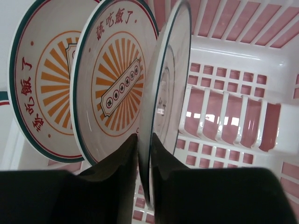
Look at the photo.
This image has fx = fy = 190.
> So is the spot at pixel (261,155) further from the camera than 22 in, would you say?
no
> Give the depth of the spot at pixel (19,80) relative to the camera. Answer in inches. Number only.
5.2
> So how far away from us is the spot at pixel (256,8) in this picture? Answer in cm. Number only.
19.4
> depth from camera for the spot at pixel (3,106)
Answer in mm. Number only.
321
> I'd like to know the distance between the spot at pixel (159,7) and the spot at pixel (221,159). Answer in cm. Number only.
22.0
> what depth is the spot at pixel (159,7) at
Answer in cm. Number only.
21.7
